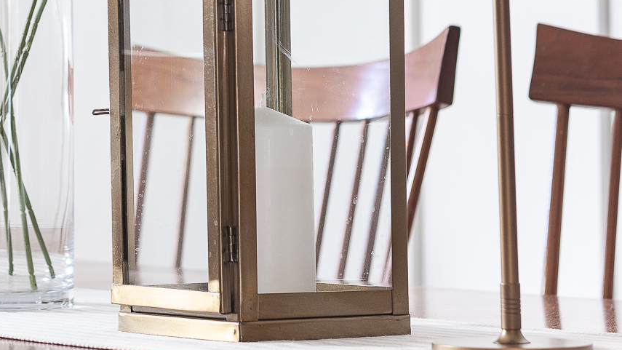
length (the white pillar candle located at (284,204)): 0.12 meters
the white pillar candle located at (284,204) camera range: 1.76 meters
